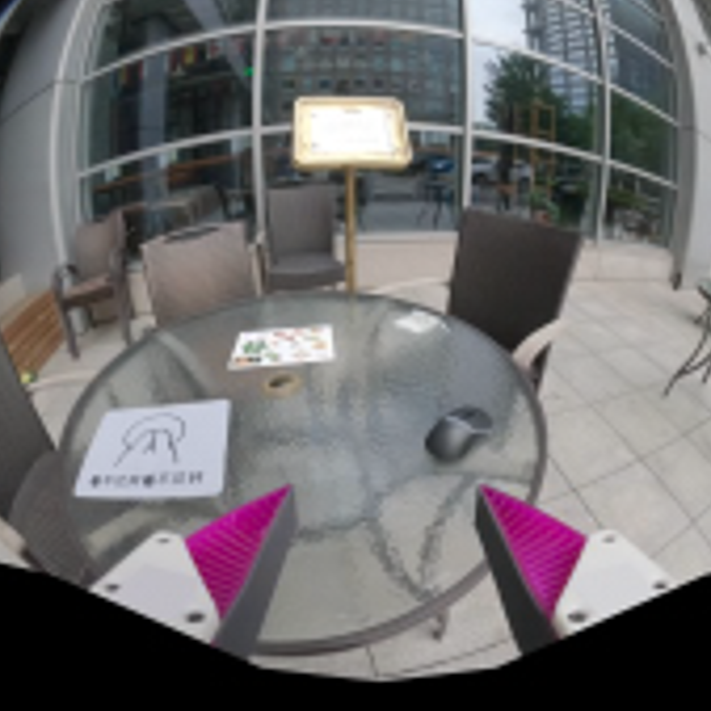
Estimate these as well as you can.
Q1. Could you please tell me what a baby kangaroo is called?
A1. A joey

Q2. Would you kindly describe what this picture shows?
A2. A two-fingered gripper reaches towards an outdoor patio table holding a computer mouse and some flat printed items, with chairs, a sign on a pole and large windows behind it.

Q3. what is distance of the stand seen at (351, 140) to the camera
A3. 1.176 m

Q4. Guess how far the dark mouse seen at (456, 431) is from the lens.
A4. 0.492 m

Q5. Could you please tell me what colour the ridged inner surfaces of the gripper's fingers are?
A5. Bright pink or magenta

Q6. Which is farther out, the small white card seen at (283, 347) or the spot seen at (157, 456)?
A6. the small white card

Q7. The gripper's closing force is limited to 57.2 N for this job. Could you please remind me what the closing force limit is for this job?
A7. The closing force limit is 57.2 N.

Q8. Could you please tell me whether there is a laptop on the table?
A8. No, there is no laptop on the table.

